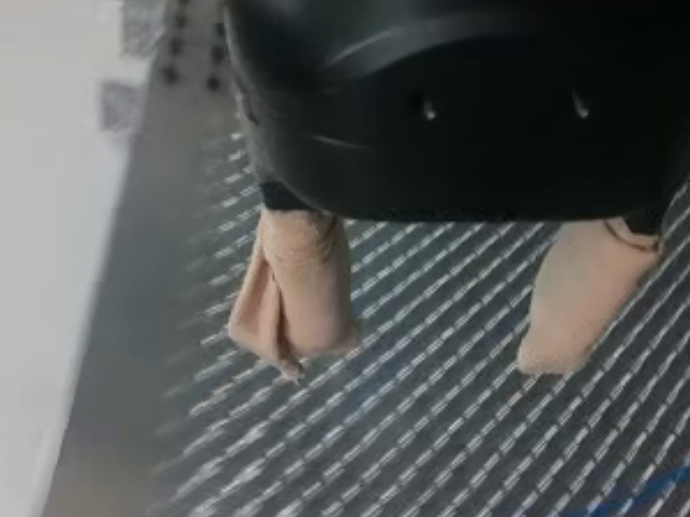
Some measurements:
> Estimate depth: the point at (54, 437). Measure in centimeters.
Somewhere near 34.6 centimeters.
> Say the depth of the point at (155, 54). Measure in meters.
0.520 meters.
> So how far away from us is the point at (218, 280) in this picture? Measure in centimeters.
Around 41.8 centimeters.
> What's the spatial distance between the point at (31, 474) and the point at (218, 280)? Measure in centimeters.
Roughly 13.9 centimeters.
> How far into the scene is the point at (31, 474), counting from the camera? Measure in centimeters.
Around 33.3 centimeters.
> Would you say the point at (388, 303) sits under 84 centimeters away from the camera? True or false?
True
